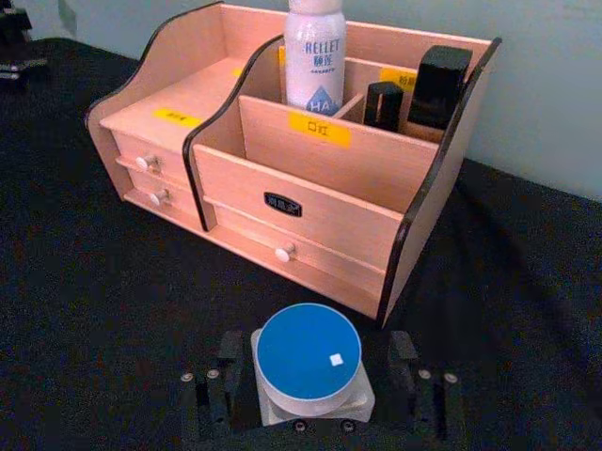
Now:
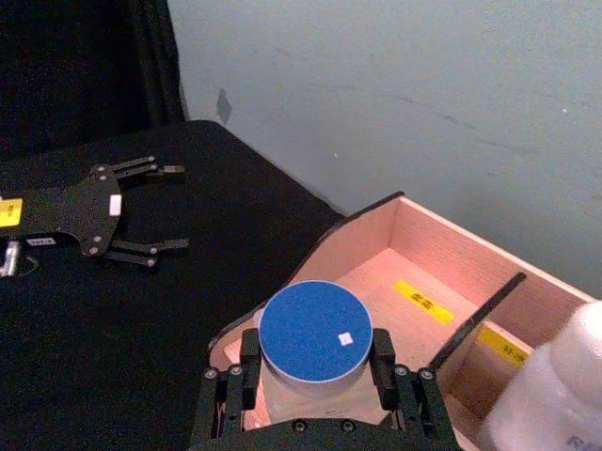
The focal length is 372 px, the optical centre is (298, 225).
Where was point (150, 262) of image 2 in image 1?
[14, 76]
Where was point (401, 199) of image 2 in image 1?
[221, 6]
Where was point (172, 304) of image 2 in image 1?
[58, 157]
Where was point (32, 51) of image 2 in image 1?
out of view
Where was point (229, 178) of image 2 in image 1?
[91, 72]
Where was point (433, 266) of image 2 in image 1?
hidden
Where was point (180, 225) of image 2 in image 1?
[49, 110]
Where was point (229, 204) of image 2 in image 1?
[96, 89]
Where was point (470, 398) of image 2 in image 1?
hidden
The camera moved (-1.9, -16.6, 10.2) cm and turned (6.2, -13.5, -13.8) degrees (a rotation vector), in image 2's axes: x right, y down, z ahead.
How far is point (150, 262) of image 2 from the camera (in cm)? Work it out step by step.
Match in image 1: (14, 76)
Lens distortion: small
Corrected for the turn = (14, 76) rotated by (-6.2, 13.5, 13.8) degrees = (171, 92)
Parallax in y = 92 − 262 = -170 px
Pixels from centre = 92 − 225 = -133 px
Depth = (focal length × move down − pixels from centre × move ahead) ÷ parallax = (372 × (-16.6) − (-133) × 10.2) ÷ (-170) = (-6175.2 − (-1356.6)) ÷ (-170) = -4818.6 ÷ (-170) = 28.3 cm
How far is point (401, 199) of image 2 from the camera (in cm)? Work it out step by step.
Match in image 1: (221, 6)
Lens distortion: small
Corrected for the turn = (221, 6) rotated by (-6.2, 13.5, 13.8) degrees = (357, 57)
Parallax in y = 57 − 199 = -142 px
Pixels from centre = 57 − 225 = -168 px
Depth = (focal length × move down − pixels from centre × move ahead) ÷ parallax = (372 × (-16.6) − (-168) × 10.2) ÷ (-142) = (-6175.2 − (-1713.6)) ÷ (-142) = -4461.6 ÷ (-142) = 31.4 cm
